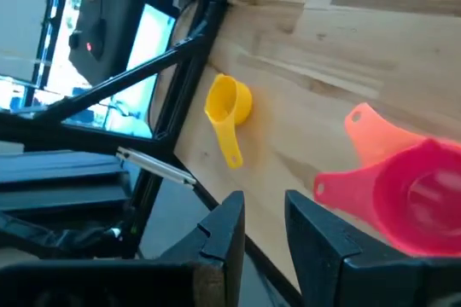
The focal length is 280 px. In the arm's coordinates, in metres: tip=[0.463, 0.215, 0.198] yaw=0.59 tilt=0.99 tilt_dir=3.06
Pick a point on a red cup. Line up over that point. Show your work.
Red cup: pixel (436, 200)
Spot straight below the gripper: (423, 205)
Offset right in the picture ≈ 0.009 m
Offset up in the picture ≈ 0.004 m
Picture right, in the arm's axes = (cos(yaw), sin(yaw)) = (cos(0.59), sin(0.59)) = (0.831, 0.556)
Picture up, in the arm's axes = (-sin(yaw), cos(yaw)) = (-0.556, 0.831)
Move = offset right · picture right + offset up · picture up = 0.009 · (0.831, 0.556) + 0.004 · (-0.556, 0.831) = (0.005, 0.008) m
Target = tip + move = (0.463, 0.215) + (0.005, 0.008) = (0.468, 0.223) m
Distance to move = √(0.005² + 0.008²) = 0.009 m
Lined up before the move (within 0.02 m)? 0.009 < 0.02, so yes
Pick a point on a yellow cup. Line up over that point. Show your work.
Yellow cup: pixel (229, 107)
Spot straight below the gripper: (423, 205)
Offset right in the picture ≈ -0.246 m
Offset up in the picture ≈ 0.150 m
Picture right, in the arm's axes = (cos(yaw), sin(yaw)) = (cos(0.59), sin(0.59)) = (0.831, 0.556)
Picture up, in the arm's axes = (-sin(yaw), cos(yaw)) = (-0.556, 0.831)
Move = offset right · picture right + offset up · picture up = -0.246 · (0.831, 0.556) + 0.150 · (-0.556, 0.831) = (-0.288, -0.012) m
Target = tip + move = (0.463, 0.215) + (-0.288, -0.012) = (0.175, 0.203) m
Distance to move = √((-0.288)² + (-0.012)²) = 0.288 m
Lined up before the move (within 0.02 m)? 0.288 ≥ 0.02, so no
